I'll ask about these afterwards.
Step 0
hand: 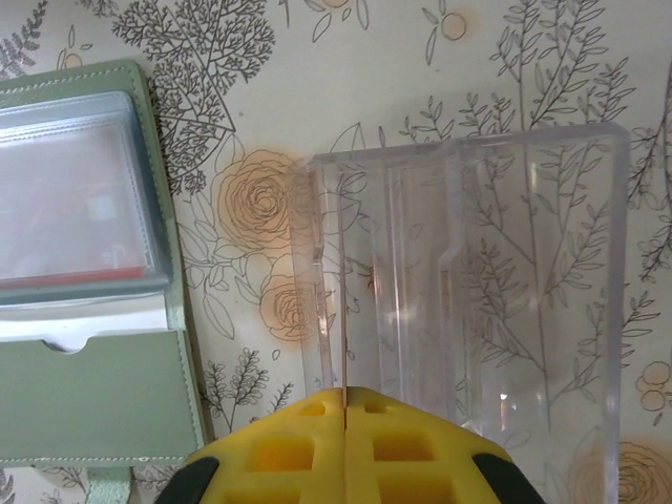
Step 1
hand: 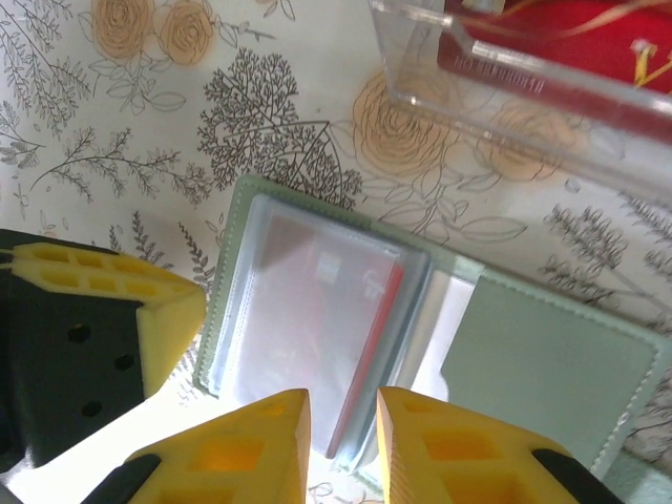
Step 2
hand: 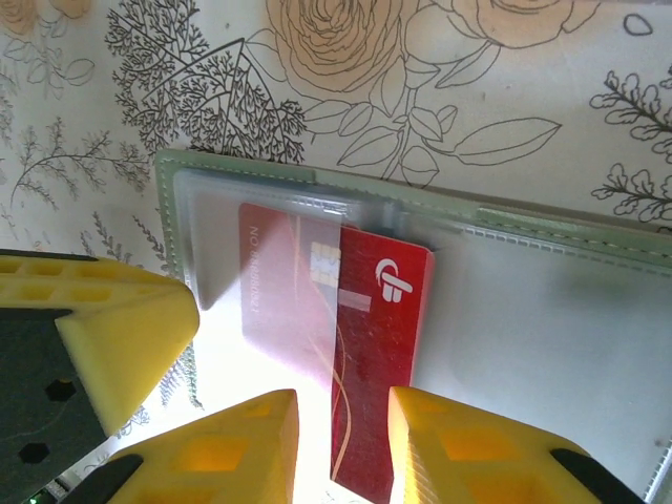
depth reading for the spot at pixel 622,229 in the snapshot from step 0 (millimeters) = 139
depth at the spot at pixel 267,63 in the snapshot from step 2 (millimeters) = 107
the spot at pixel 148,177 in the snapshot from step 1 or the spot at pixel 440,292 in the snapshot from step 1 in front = spot at pixel 440,292 in the snapshot from step 1
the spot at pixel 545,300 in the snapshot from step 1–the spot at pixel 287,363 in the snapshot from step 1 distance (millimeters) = 97
